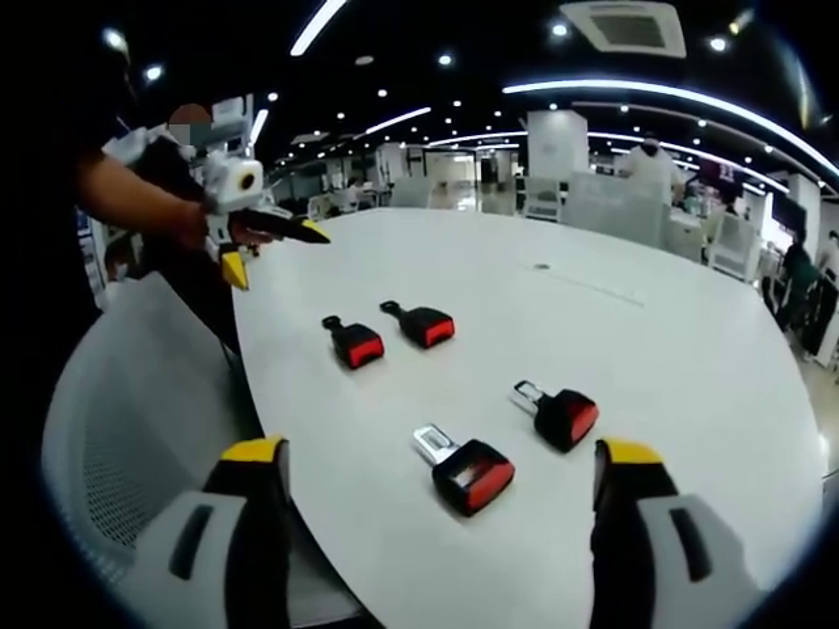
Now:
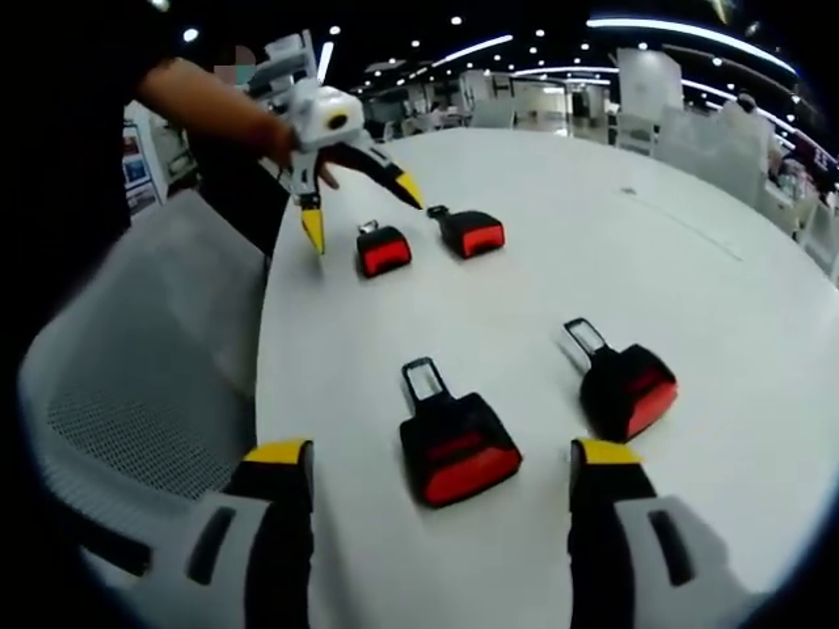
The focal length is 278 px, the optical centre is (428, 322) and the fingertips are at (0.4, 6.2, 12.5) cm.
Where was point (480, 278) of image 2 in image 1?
[441, 362]
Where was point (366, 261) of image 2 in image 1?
[350, 356]
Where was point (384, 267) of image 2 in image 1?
[364, 360]
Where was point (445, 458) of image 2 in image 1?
[472, 477]
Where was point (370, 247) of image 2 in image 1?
[352, 344]
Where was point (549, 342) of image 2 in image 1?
[505, 400]
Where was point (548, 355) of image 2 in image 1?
[506, 409]
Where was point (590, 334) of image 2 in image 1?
[532, 390]
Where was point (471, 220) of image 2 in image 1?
[426, 317]
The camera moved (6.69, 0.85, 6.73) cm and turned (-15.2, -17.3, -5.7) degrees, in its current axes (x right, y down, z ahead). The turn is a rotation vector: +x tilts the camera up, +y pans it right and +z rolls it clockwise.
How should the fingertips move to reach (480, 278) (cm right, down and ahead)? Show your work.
Same point in image 1: (441, 362)
Lens distortion: small
Without the rotation = (441, 362) rotated by (15.2, 17.3, 5.7) degrees = (529, 293)
Disparity in x = 529 - 480 = 49 px
Pixels from centre = 529 - 428 = 101 px
Depth = (focal length · move right - pixels from centre · move ahead) / disparity = (278 · 6.69 - 101 · 6.73) / 49 = (1859.82 - 679.73) / 49 = 1180.09 / 49 = 24.1 cm
Right of the camera = (x - centre x) · depth / focal length = (480 - 428) · 24.1 / 278 = 4.5 cm
Down from the camera = (y - centre y) · depth / focal length = (278 - 322) · 24.1 / 278 = -3.8 cm
From the fingertips = (right, down, depth) - fingertips = (4.5, -3.8, 24.1) - (0.4, 6.2, 12.5) = (4.1, -10.0, 11.6) cm
Between the fingers? no
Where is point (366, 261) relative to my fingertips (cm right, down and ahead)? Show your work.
Same point in image 1: (350, 356)
Lens distortion: small
Without the rotation = (350, 356) rotated by (15.2, 17.3, 5.7) degrees = (437, 278)
Disparity in x = 437 - 366 = 71 px
Pixels from centre = 437 - 428 = 9 px
Depth = (focal length · move right - pixels from centre · move ahead) / disparity = (278 · 6.69 - 9 · 6.73) / 71 = (1859.82 - 60.57) / 71 = 1799.25 / 71 = 25.3 cm
Right of the camera ≈ -5.8 cm
Down from the camera ≈ -5.8 cm
From the fingertips = (right, down, depth) - fingertips = (-5.8, -5.8, 25.3) - (0.4, 6.2, 12.5) = (-6.2, -12.0, 12.8) cm
Between the fingers? no
